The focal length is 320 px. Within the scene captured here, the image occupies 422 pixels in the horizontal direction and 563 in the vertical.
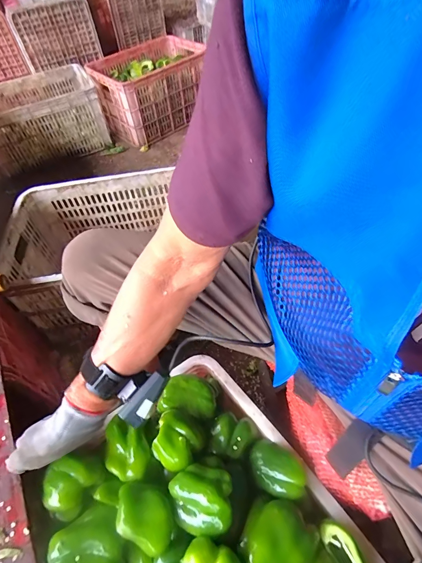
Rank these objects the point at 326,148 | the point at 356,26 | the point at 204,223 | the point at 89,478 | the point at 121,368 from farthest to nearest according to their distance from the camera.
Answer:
1. the point at 89,478
2. the point at 121,368
3. the point at 204,223
4. the point at 326,148
5. the point at 356,26

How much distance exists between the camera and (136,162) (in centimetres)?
144.3

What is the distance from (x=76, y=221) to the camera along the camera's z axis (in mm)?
969

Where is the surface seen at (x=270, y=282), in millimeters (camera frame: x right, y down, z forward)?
(62, 1, 331)

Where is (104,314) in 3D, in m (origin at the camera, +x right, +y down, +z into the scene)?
(-0.168, 0.052, 0.505)

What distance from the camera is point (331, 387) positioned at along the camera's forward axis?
27.0 cm

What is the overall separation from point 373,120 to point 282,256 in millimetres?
165

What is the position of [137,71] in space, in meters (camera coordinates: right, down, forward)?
(-0.319, -0.907, 1.386)

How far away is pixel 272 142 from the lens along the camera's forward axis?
201 mm

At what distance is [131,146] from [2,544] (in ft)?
4.762

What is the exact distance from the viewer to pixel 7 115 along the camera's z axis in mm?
1219

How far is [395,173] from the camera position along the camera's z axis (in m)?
0.162

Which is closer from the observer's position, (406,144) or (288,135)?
(406,144)

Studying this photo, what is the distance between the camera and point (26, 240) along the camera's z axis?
0.835 metres

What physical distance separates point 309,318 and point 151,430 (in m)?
0.305

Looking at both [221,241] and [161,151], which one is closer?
[221,241]

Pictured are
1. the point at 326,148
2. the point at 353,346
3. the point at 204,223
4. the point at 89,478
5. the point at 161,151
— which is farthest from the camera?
the point at 161,151

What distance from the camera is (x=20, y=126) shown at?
1.297m

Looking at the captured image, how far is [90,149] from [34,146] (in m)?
0.228

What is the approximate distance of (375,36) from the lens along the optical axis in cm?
14.6

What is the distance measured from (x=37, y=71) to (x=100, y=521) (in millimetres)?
1658

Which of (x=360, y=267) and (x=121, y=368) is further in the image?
(x=121, y=368)

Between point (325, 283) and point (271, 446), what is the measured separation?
30.1 cm
